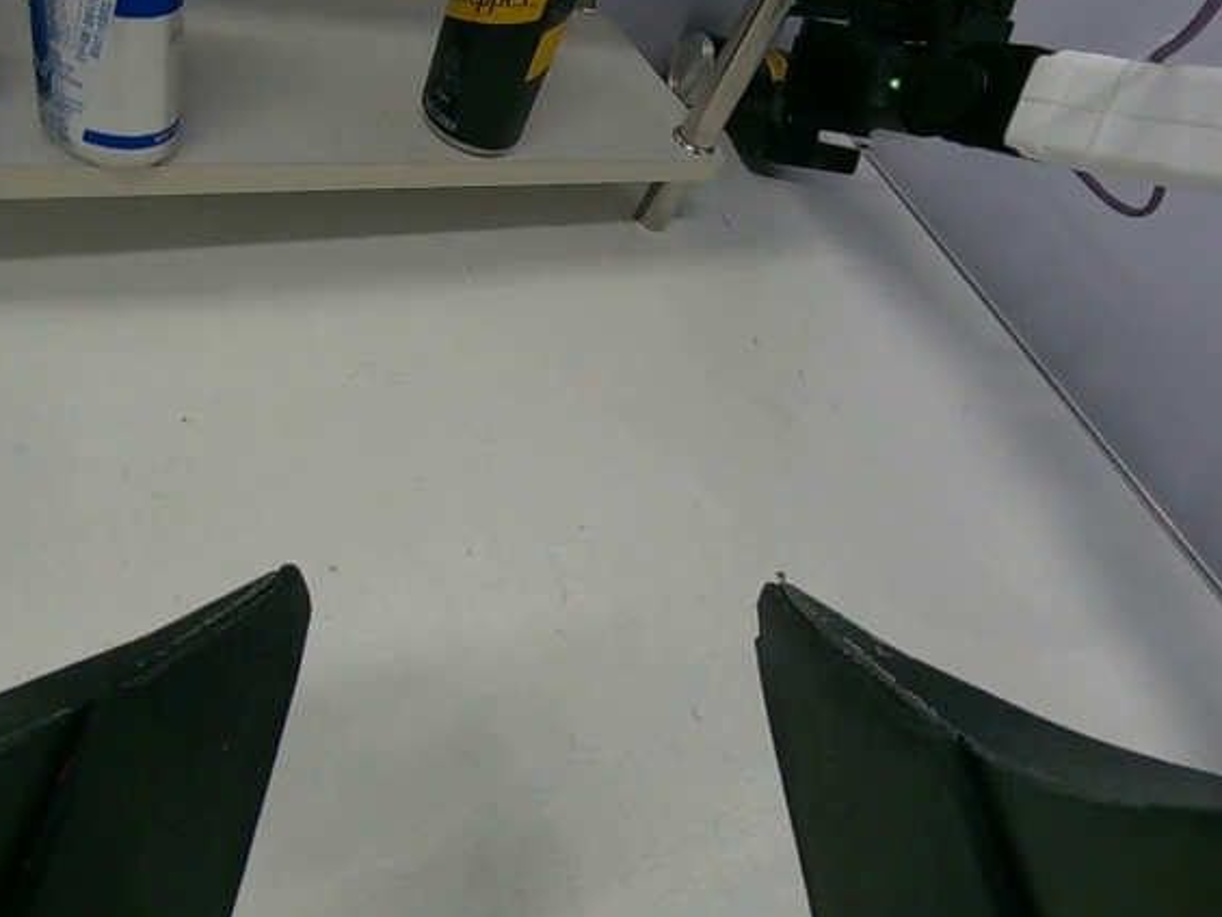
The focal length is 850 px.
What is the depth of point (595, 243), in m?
0.56
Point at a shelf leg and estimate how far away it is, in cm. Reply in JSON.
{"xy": [751, 48], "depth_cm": 49.6}
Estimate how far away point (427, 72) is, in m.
0.48
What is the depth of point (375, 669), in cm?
33.7
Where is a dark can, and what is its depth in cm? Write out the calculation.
Location: (507, 16)
Edge pixels: (442, 28), (547, 70)
Apparent size = sqrt((547 - 442)^2 + (70 - 28)^2) = 113 px
True size: about 5.4 cm
Distance from the camera = focal length * true size / apparent size = 850 * 5.4 / 113 = 40.6 cm
